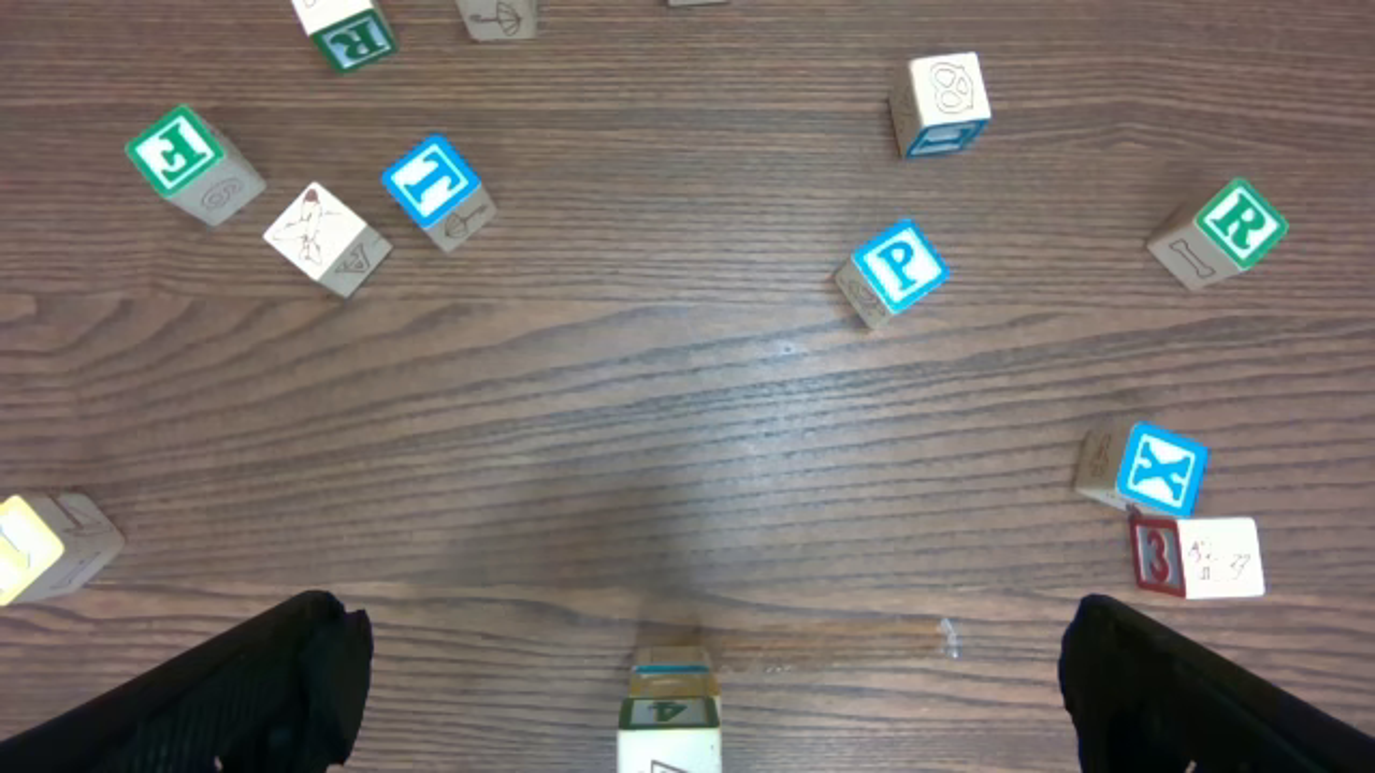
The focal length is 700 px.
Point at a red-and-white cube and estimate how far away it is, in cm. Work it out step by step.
Pixel: (1195, 557)
Endpoints: (1195, 598), (1198, 521)
Apparent span = √((1198 - 1195)² + (598 - 521)²) = 77 px
True span ≈ 2.9 cm
Distance from the camera = focal length · true span / apparent span = 700 · 2.9 / 77 = 26.4 cm
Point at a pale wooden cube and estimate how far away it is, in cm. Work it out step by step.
Pixel: (323, 237)
Endpoints: (304, 270), (352, 212)
Apparent span = √((352 - 304)² + (270 - 212)²) = 75 px
True span ≈ 2.9 cm
Distance from the camera = focal length · true span / apparent span = 700 · 2.9 / 75 = 27.1 cm
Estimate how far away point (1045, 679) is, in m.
0.286
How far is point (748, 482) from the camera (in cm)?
29.4
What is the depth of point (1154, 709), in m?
0.075
